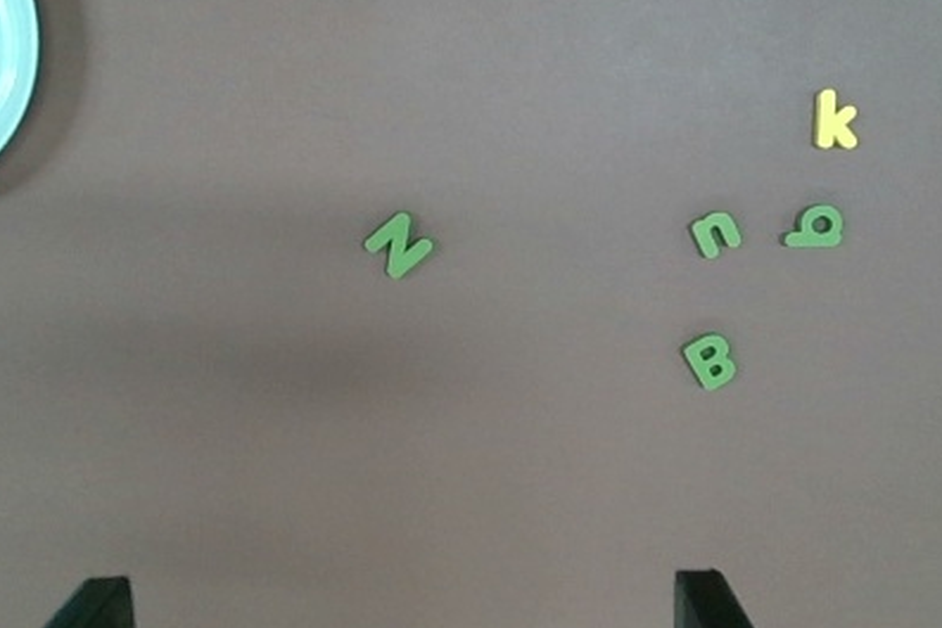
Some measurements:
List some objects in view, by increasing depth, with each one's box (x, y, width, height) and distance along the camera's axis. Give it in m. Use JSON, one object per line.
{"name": "yellow letter", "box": [814, 88, 45, 61], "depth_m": 0.524}
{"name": "green letter", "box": [783, 204, 59, 42], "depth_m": 0.539}
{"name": "green letter", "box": [690, 211, 50, 47], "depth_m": 0.540}
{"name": "green letter", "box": [365, 211, 69, 69], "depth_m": 0.544}
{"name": "green letter", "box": [683, 334, 53, 57], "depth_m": 0.548}

